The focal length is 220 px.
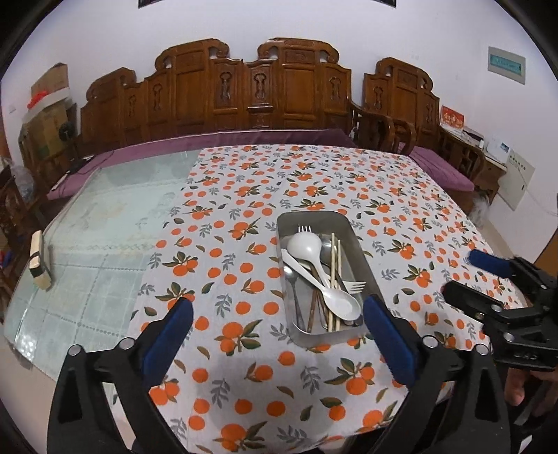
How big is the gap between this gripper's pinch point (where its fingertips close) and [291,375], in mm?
162

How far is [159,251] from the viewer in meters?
0.36

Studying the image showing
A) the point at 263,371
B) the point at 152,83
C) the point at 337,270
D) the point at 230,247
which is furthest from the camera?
the point at 152,83

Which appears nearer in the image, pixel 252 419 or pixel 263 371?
pixel 252 419

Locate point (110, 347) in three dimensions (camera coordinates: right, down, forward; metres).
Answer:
(-0.258, 0.168, 0.219)

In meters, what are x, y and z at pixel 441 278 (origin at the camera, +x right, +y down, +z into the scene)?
(0.316, 0.078, 0.323)

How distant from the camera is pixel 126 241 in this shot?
1.236ft

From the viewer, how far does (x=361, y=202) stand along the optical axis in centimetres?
48.2

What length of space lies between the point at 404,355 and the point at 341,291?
0.722 ft

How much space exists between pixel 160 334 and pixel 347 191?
51.6 centimetres

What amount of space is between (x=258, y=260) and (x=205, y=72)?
1.35 m

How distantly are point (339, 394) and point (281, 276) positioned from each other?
0.19 m

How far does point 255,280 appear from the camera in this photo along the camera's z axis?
323 millimetres

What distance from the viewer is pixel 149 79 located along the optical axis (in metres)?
0.97

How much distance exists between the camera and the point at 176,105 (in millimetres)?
1105

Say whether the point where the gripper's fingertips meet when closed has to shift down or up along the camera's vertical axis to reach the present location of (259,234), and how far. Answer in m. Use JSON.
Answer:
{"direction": "up", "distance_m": 0.041}

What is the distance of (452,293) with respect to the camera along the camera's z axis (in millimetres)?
116

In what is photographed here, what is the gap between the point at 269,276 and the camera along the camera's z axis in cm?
33.0

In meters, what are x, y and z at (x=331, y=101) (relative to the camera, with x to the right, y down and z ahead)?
(0.347, -0.886, 1.164)

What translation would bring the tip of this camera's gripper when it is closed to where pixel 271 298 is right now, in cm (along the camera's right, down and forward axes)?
(-0.9, 5.3, 17.1)

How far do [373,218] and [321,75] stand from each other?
1.19 m

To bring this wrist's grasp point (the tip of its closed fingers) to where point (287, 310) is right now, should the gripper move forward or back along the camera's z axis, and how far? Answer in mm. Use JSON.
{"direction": "forward", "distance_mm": 143}

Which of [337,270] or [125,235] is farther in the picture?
[125,235]

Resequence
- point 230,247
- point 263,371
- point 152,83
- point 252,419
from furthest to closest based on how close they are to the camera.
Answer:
point 152,83 > point 230,247 > point 263,371 > point 252,419

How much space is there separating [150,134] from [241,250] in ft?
4.51

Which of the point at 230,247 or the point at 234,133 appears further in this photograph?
the point at 234,133

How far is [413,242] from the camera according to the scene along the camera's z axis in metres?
0.39
